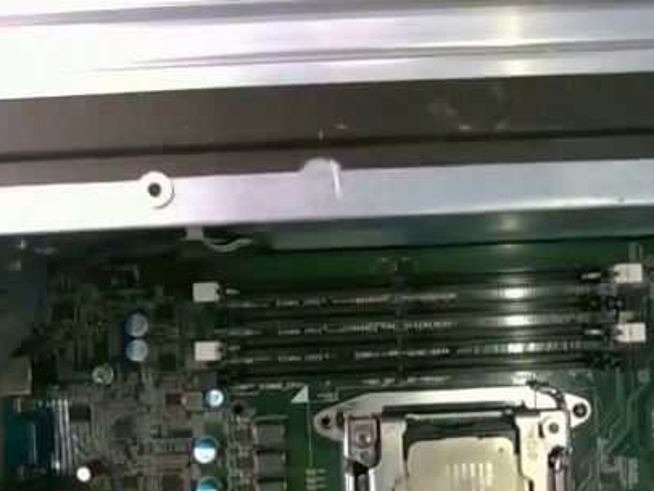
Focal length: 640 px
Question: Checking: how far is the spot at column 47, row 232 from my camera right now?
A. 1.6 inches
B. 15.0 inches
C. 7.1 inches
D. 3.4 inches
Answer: D. 3.4 inches

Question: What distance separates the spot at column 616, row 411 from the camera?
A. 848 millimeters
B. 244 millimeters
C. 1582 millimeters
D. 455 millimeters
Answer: B. 244 millimeters

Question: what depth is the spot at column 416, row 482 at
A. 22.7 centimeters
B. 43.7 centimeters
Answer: A. 22.7 centimeters

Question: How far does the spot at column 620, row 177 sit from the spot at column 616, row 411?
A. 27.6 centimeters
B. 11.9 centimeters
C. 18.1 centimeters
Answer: C. 18.1 centimeters

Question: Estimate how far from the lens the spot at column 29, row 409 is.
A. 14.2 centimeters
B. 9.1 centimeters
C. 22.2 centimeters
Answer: C. 22.2 centimeters

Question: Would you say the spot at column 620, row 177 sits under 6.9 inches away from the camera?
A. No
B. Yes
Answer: B. Yes

